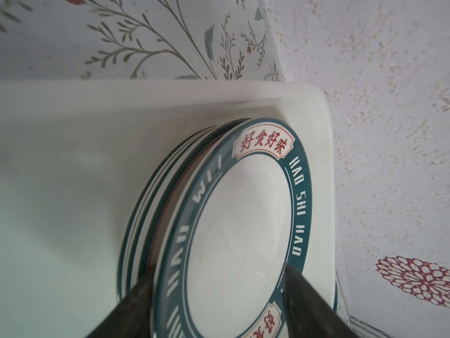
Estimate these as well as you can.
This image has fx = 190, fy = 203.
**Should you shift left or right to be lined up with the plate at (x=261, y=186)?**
right

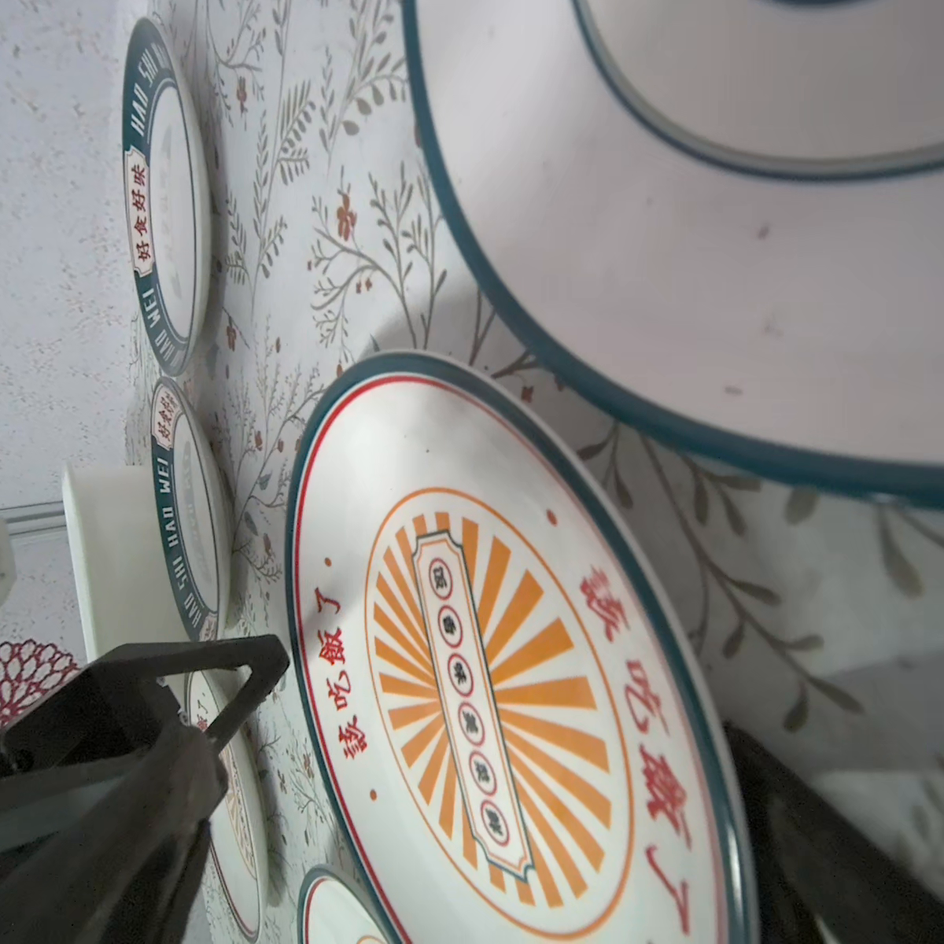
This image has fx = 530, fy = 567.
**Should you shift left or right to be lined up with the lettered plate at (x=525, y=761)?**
right

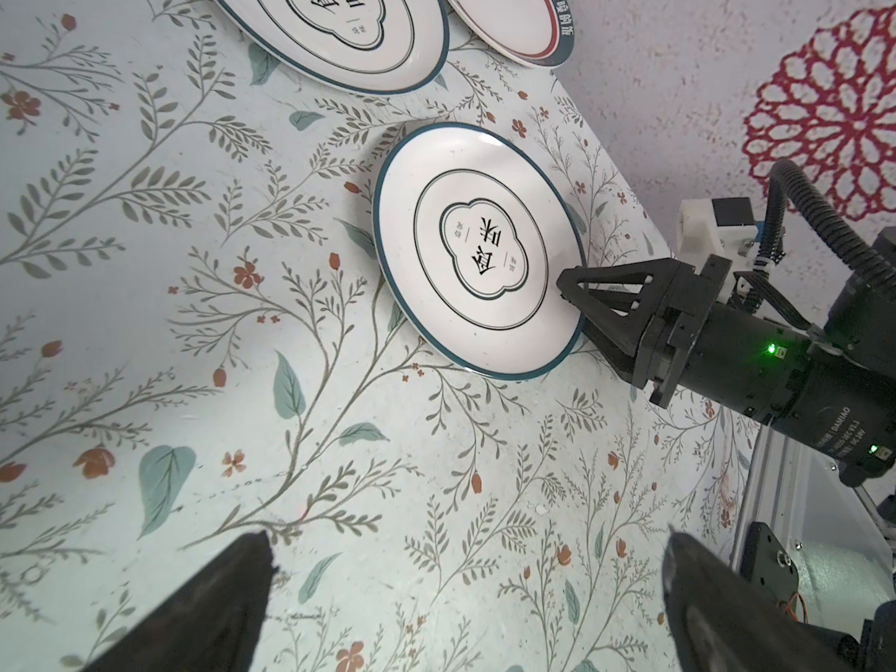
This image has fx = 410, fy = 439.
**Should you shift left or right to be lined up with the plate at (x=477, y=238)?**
right

